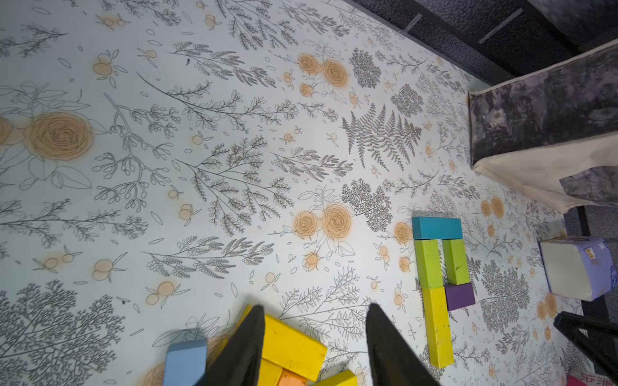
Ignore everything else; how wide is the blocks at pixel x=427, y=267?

3.3 centimetres

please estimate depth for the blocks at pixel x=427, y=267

I'd say 29.4 centimetres.

